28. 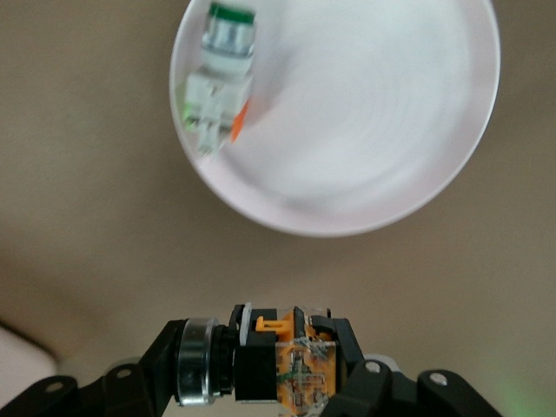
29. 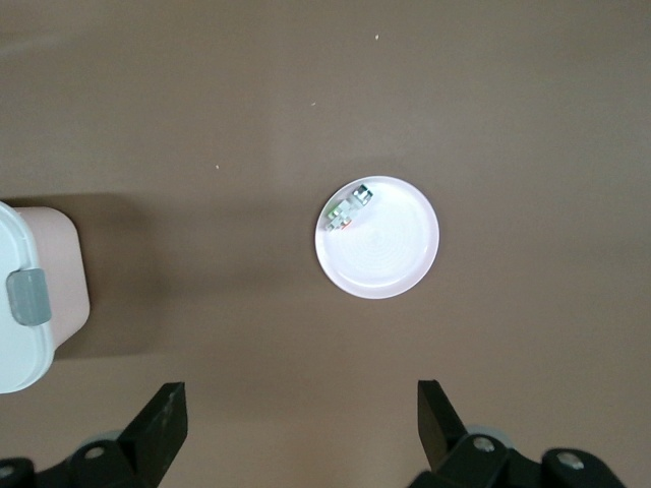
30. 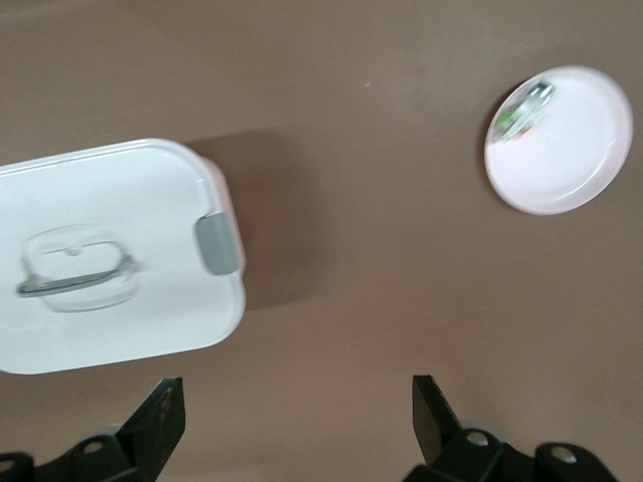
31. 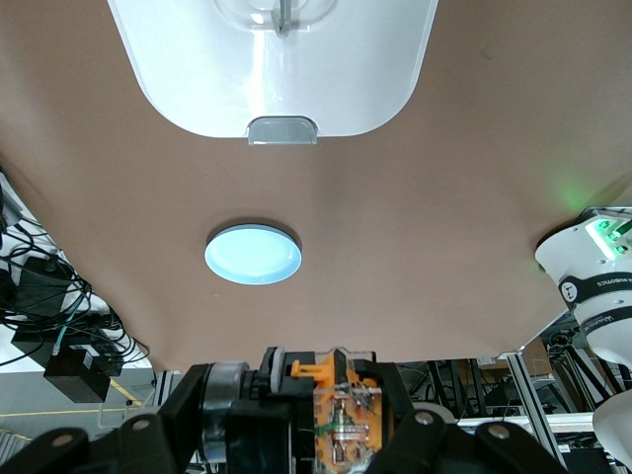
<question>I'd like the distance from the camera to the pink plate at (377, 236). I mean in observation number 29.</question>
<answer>From the lens, the pink plate at (377, 236) is about 60.0 cm away.</answer>
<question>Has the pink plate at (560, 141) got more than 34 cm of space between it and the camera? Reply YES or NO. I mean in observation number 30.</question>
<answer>YES</answer>
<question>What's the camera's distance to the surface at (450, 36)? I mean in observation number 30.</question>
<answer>Along the camera's viewing axis, the surface at (450, 36) is 48.8 cm out.</answer>
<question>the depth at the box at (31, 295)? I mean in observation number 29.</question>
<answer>The box at (31, 295) appears at a camera distance of 44.5 cm.</answer>
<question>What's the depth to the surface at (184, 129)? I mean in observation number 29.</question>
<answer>The estimated depth of the surface at (184, 129) from the camera is 56.7 cm.</answer>
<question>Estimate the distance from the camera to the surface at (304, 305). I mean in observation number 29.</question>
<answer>The estimated depth of the surface at (304, 305) from the camera is 61.9 cm.</answer>
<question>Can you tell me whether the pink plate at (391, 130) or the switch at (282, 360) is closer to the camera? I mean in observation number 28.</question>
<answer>Out of the pink plate at (391, 130) and the switch at (282, 360), closest to the camera is the switch.</answer>
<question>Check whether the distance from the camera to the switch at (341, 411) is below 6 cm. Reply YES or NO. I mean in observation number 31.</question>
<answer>NO</answer>
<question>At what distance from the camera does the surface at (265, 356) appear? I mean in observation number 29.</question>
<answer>The surface at (265, 356) is at a depth of 63.3 cm.</answer>
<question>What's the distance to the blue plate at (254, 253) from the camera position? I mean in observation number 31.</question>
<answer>Judging by eye, the blue plate at (254, 253) is 75.0 cm from the camera.</answer>
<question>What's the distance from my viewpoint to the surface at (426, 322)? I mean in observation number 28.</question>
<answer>The depth at the surface at (426, 322) is 33.0 cm.</answer>
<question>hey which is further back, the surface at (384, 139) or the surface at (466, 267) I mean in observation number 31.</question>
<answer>When the surface at (384, 139) and the surface at (466, 267) are compared by camera distance, the farther is the surface at (466, 267).</answer>
